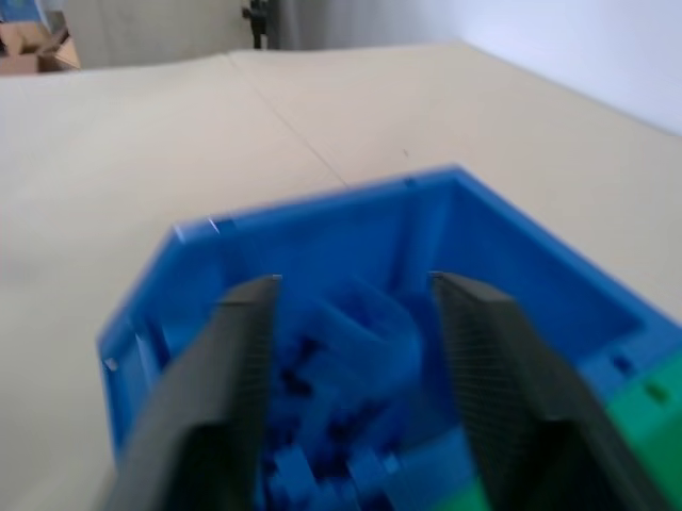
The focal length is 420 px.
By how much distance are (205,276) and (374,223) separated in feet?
0.26

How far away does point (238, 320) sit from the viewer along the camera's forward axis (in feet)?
0.24

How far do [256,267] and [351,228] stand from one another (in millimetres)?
45

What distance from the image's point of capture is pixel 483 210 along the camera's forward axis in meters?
0.20

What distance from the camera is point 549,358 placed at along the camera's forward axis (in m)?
0.07

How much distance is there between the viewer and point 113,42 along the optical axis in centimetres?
83.0

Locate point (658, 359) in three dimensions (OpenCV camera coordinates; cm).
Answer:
(10.1, 3.3, 13.0)

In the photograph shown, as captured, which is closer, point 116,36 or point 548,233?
point 548,233

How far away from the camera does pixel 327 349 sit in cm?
18.2

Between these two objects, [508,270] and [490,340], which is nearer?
[490,340]

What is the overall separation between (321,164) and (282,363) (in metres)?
0.24

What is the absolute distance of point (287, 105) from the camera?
1.575 ft

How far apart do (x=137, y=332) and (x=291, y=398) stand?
0.06 metres

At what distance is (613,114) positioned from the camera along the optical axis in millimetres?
507

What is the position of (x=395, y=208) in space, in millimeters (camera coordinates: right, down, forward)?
(28, -22, 195)

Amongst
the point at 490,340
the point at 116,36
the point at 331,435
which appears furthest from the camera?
the point at 116,36

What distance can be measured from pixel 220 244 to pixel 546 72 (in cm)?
62.9

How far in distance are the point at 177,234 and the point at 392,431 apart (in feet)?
0.39

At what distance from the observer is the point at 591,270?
0.16m

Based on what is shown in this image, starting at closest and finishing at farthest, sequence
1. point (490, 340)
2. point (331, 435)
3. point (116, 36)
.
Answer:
point (490, 340)
point (331, 435)
point (116, 36)

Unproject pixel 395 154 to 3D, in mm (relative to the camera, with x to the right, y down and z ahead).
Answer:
(58, -96, 403)

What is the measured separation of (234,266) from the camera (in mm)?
167

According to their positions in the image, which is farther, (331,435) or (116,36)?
(116,36)
